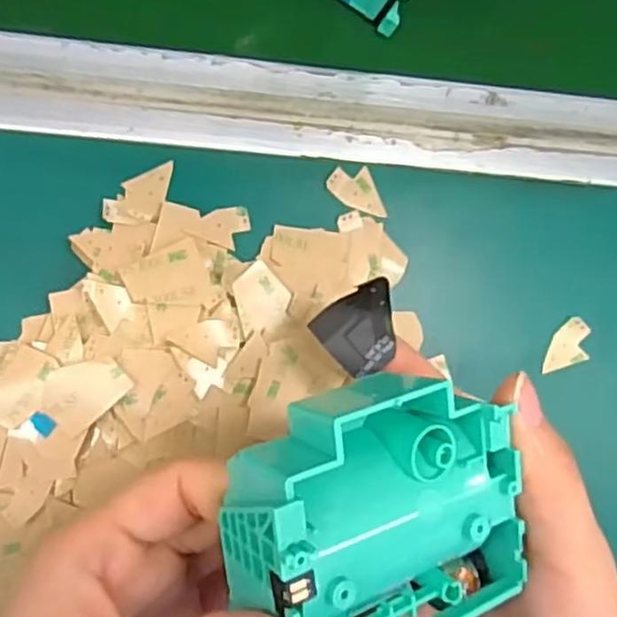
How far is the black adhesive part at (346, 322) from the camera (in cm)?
23.9
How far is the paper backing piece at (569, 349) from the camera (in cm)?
28.9
